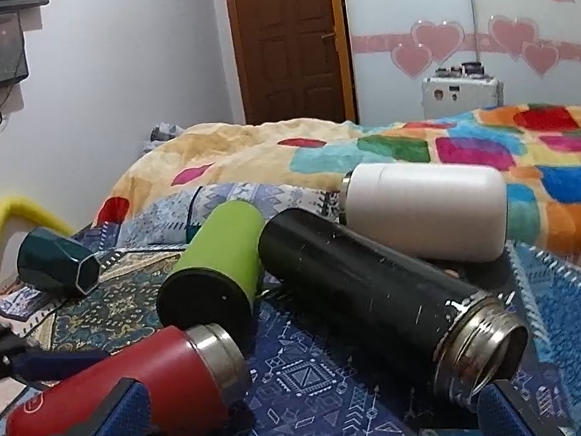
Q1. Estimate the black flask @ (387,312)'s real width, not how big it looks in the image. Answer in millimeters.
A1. 52 millimeters

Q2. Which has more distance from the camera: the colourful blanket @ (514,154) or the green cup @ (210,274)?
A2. the colourful blanket

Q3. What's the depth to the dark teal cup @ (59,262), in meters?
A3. 0.342 meters

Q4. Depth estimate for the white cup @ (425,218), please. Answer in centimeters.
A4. 29.2 centimeters

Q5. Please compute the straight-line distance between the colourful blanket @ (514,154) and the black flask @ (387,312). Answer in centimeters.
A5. 68.1 centimeters

